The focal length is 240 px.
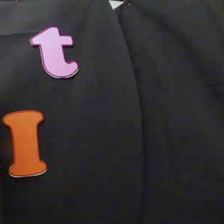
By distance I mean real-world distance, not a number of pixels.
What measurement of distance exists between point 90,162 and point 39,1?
0.913 m

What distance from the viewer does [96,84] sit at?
1.100 meters

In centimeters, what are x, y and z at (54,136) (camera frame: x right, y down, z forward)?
(-24.4, 12.0, 99.2)

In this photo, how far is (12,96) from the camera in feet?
3.111

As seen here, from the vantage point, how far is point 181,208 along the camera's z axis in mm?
1053

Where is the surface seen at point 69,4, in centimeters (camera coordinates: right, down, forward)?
(-13.4, -62.9, 113.3)

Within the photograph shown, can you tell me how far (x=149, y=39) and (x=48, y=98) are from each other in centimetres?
62.8

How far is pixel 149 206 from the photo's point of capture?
1116mm

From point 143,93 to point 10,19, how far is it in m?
0.721

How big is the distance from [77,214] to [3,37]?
973mm

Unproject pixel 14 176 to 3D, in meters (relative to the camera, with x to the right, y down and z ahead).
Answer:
(-0.395, 0.304, 0.897)

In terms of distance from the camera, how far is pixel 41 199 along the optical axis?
94.0 centimetres

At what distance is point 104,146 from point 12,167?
1.376 feet

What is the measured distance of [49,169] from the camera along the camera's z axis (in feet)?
3.173

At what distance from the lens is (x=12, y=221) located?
87.8 cm

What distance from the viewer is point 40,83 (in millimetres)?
1002

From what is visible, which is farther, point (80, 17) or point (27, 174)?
point (80, 17)

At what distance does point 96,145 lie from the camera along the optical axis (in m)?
1.061

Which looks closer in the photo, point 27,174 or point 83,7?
point 27,174

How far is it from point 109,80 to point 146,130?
309mm
